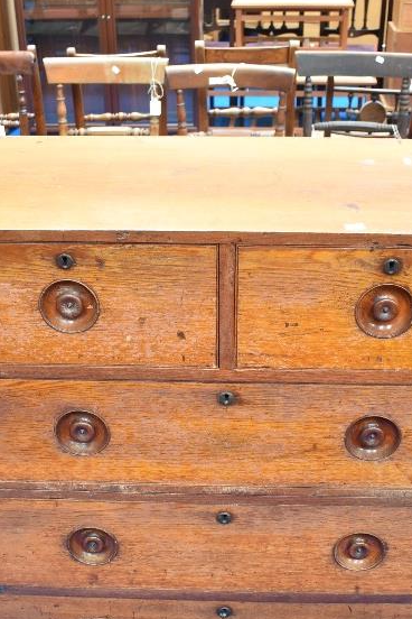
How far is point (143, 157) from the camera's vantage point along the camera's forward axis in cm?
160

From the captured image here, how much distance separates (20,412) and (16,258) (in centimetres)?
29

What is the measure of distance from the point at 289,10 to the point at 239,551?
432 cm

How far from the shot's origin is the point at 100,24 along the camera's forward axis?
5630mm

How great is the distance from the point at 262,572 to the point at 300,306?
0.56 m

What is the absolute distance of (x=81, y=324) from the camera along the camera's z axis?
130 cm

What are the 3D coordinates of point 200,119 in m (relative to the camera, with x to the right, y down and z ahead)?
(-0.02, -0.73, 3.21)

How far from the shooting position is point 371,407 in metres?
1.35

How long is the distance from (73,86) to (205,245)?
2257 millimetres

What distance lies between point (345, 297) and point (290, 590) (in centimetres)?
63

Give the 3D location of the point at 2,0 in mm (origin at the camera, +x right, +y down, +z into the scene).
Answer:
(-1475, -2227, 6116)

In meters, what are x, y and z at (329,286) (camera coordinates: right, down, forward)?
(0.19, -0.03, 1.25)

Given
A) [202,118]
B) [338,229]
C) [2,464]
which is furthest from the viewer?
[202,118]

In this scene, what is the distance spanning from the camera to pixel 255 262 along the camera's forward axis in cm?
123

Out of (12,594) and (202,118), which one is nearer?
(12,594)

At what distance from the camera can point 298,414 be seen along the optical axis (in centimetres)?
136

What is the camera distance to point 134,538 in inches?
58.9

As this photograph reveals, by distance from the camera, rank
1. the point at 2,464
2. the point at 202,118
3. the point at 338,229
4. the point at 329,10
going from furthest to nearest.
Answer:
the point at 329,10 → the point at 202,118 → the point at 2,464 → the point at 338,229

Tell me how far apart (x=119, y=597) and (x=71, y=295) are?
0.65 metres

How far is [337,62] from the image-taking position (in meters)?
3.12

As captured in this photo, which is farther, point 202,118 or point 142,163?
point 202,118

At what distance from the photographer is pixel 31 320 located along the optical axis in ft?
4.26

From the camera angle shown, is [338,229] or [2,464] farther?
[2,464]
